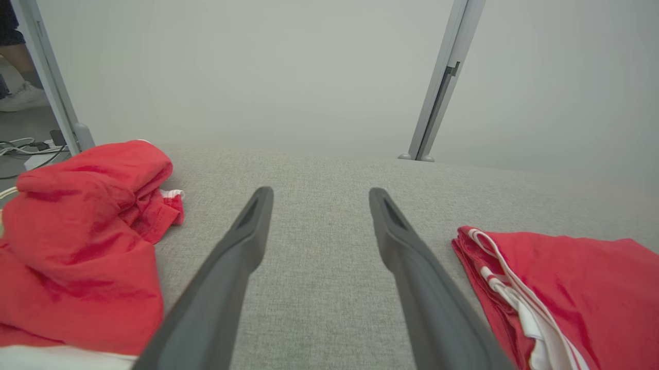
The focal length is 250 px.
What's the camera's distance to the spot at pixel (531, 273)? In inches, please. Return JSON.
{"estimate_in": 8.1}

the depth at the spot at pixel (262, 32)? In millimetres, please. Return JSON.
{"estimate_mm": 594}

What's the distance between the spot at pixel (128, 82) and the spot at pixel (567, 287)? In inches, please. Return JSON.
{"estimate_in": 36.6}

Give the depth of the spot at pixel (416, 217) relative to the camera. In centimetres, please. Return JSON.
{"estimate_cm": 29.2}

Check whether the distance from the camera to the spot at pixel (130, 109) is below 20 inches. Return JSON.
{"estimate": false}

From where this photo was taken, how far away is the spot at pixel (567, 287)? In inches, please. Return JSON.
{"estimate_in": 7.5}

